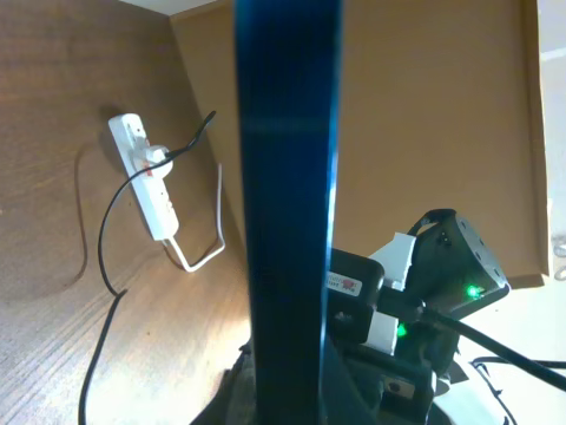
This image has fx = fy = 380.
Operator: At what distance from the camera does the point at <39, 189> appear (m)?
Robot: 0.439 metres
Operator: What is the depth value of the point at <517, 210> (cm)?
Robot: 91.8 centimetres
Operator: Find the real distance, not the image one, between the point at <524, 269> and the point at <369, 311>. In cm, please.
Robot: 98.1 centimetres
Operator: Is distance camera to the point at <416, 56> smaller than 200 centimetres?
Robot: yes
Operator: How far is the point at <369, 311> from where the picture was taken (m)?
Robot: 0.171 metres
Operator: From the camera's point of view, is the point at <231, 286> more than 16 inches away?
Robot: yes
